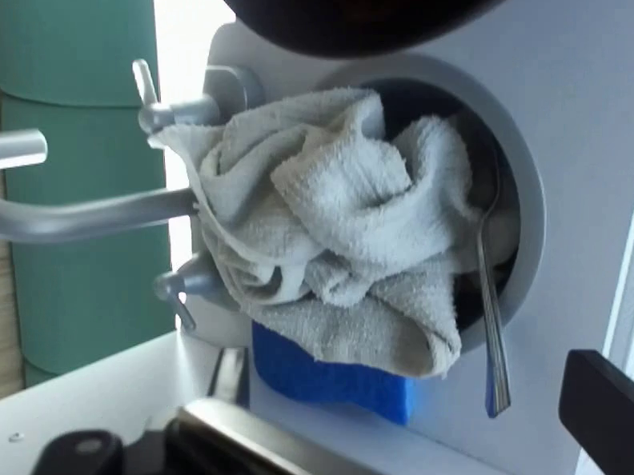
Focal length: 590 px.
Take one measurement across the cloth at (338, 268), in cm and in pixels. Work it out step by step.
Actual size ≈ 14.3 cm
Edges: (297, 97), (361, 363)
Apparent size = sqrt((361 - 297)^2 + (363 - 97)^2) = 274 px
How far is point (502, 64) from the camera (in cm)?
25.4
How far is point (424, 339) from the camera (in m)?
0.298
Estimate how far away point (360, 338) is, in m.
0.313
